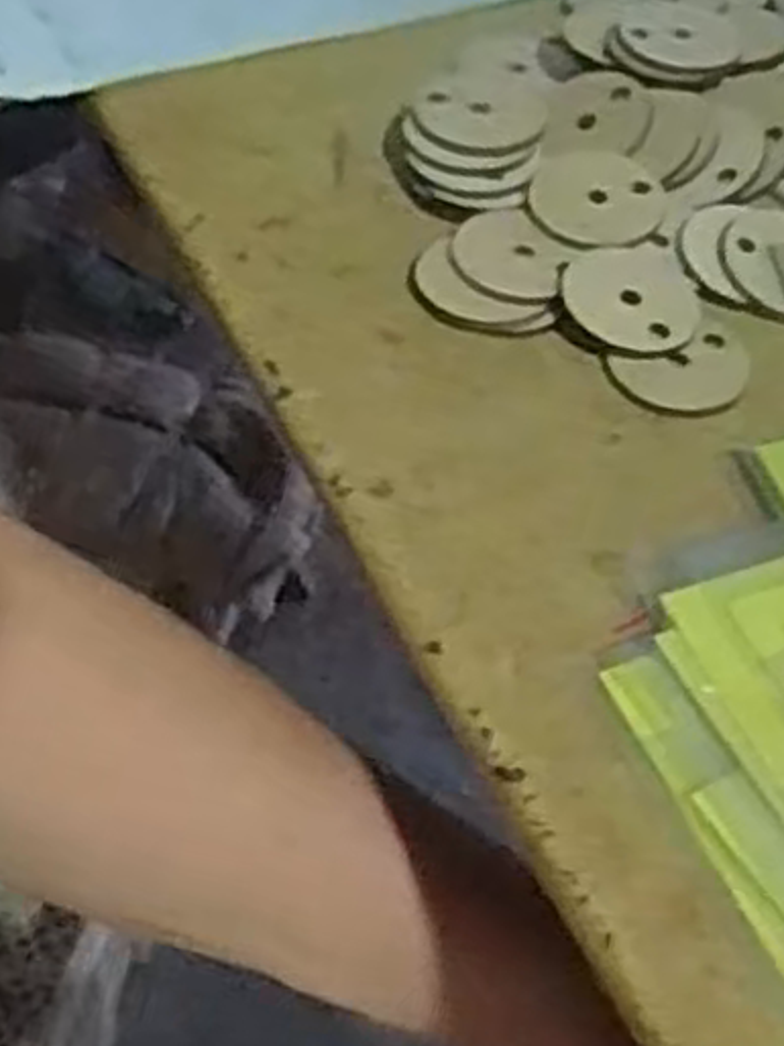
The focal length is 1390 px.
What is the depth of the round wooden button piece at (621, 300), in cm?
33.9
